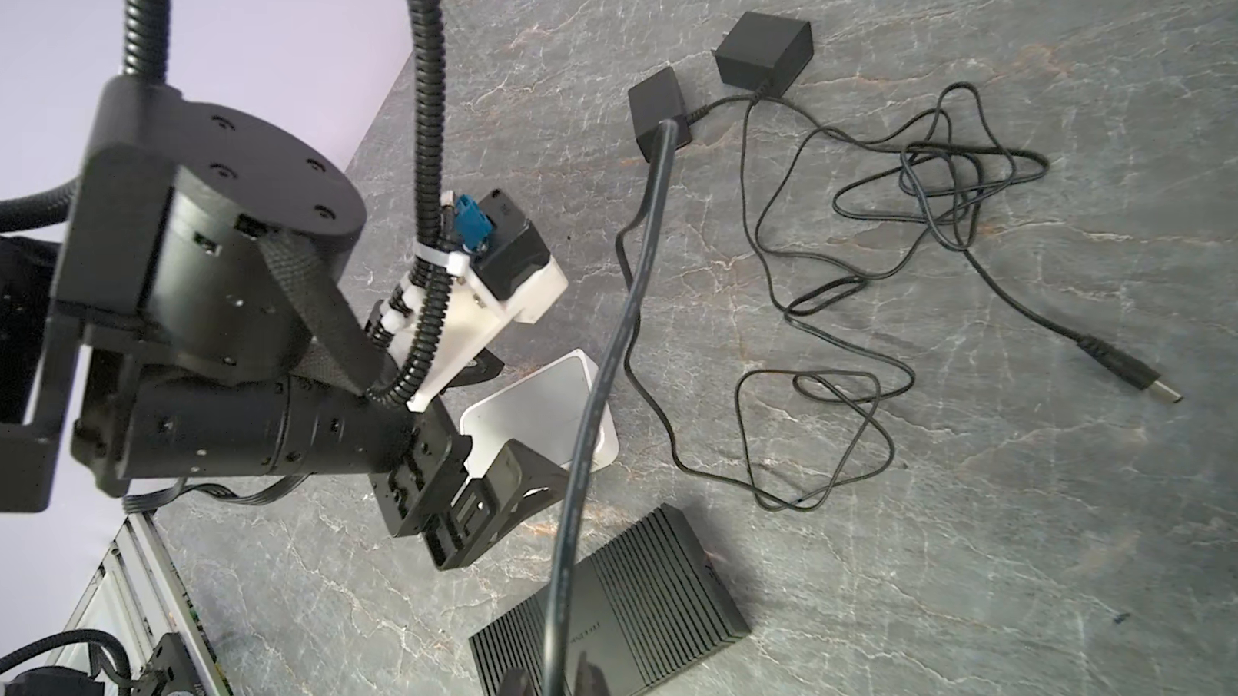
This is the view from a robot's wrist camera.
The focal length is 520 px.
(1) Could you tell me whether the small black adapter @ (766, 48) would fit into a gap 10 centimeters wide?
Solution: yep
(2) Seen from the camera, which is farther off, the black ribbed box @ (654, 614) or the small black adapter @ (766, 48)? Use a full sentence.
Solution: Between the black ribbed box @ (654, 614) and the small black adapter @ (766, 48), the more distant from the lens is the small black adapter.
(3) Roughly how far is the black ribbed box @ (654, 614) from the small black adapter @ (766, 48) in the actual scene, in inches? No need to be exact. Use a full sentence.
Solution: A straight line from the black ribbed box @ (654, 614) to the small black adapter @ (766, 48) would be 13 inches long.
